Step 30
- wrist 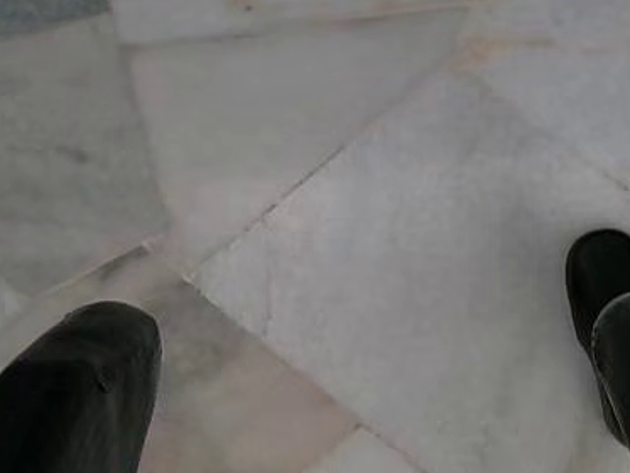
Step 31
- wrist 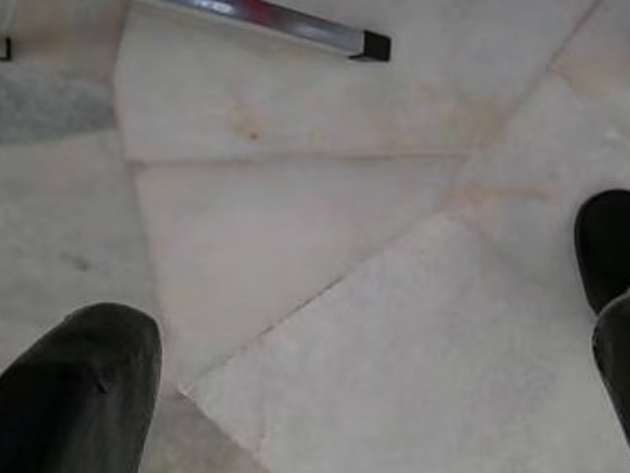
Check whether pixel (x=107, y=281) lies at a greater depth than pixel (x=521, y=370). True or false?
True
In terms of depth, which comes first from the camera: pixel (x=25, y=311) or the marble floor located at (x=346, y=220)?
The marble floor located at (x=346, y=220) is in front.
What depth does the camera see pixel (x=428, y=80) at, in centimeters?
Estimated at 63.8 centimetres.
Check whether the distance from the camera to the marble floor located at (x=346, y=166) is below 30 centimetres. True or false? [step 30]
False
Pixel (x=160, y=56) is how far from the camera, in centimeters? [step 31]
I'd estimate 70.8 centimetres.
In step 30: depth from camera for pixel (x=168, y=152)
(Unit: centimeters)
I'd estimate 71.0 centimetres.
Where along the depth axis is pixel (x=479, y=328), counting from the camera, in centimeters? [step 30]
63.3 centimetres, roughly.
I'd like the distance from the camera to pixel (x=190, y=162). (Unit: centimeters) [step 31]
Looks like 70.4 centimetres.
